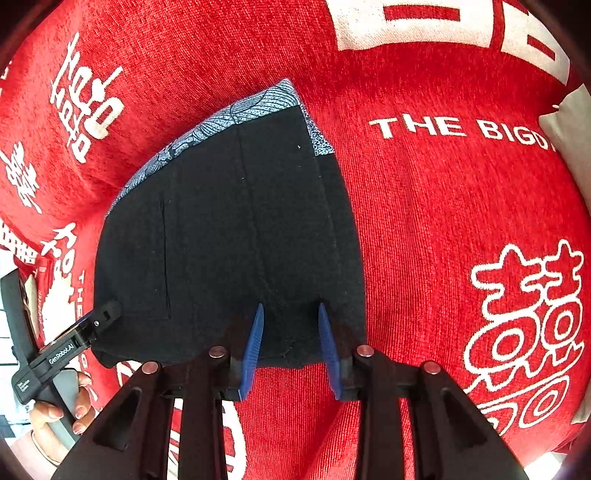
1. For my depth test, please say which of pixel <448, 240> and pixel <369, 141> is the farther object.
Pixel <369, 141>.
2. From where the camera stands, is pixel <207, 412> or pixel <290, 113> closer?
Pixel <207, 412>.
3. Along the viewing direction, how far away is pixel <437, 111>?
135 mm.
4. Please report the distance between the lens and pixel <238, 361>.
77 mm.
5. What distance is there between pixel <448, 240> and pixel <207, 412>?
159 mm.
